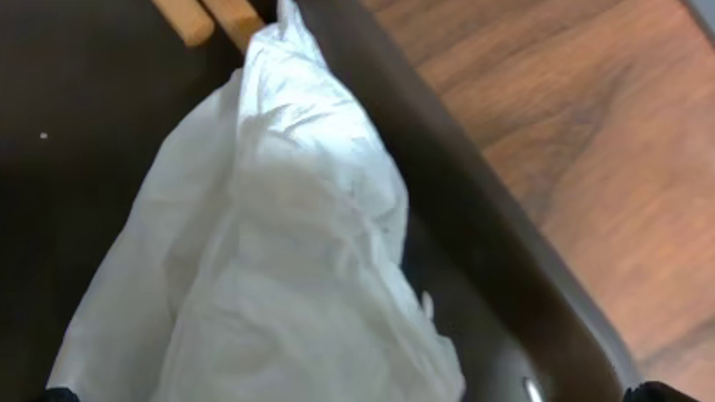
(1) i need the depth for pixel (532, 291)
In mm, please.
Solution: From the viewpoint of this photo, pixel (532, 291) is 115 mm away.
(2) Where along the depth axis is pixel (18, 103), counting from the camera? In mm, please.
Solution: Pixel (18, 103) is at a depth of 119 mm.
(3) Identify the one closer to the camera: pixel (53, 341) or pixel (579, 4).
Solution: Of pixel (53, 341) and pixel (579, 4), the camera is closer to pixel (53, 341).
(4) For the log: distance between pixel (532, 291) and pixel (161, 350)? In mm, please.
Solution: A straight line from pixel (532, 291) to pixel (161, 350) would be 73 mm long.
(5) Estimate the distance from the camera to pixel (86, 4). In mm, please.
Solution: From where the picture was taken, pixel (86, 4) is about 122 mm away.
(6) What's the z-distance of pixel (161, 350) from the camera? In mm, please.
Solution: The distance from the camera to pixel (161, 350) comes out to 102 mm.
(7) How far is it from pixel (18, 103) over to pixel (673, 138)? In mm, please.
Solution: In the real scene, pixel (18, 103) and pixel (673, 138) are separated by 149 mm, point to point.
